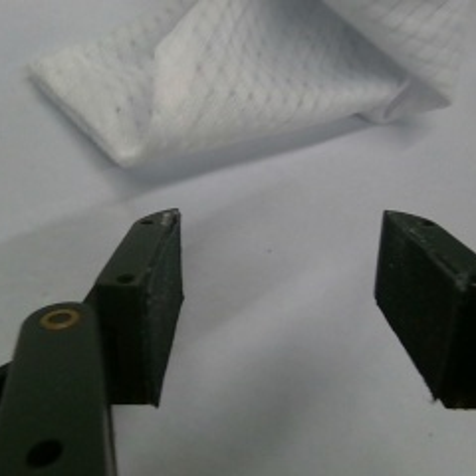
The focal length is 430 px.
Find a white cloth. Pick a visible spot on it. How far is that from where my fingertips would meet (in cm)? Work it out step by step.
Where the fingertips would meet: pixel (276, 245), depth ~ 11.2 cm
White cloth: pixel (225, 72), depth ~ 13.0 cm
Forward = object depth - fingertip depth = 13.0 - 11.2 = 1.8 cm
Right of the fingertips ~ -1.4 cm
Down from the fingertips ~ -5.2 cm
Total distance = sqrt(forward**2 + right**2 + down**2) = sqrt(1.8**2 + (-1.4)**2 + (-5.2)**2) = 5.7 cm
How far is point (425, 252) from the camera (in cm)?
7.9
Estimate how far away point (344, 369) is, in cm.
12.9
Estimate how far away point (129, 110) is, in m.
0.132
